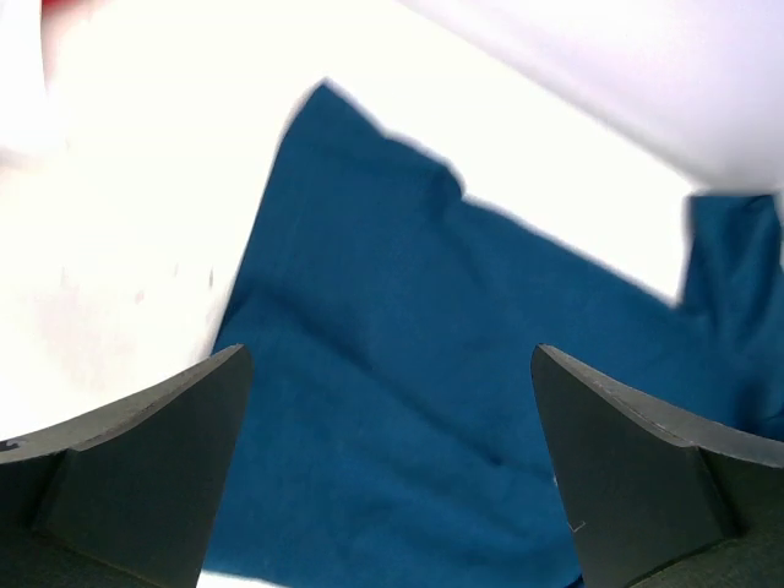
(1) How much farther forward along the gripper's axis is the navy cloth at (393, 305) than the fingertips? Use m. Format: JSON
Solution: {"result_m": 0.118}
(2) Lateral offset, tool tip to the navy cloth at (393, 305)? Use m. Format: JSON Use signs: + is right.
Solution: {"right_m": 0.001}
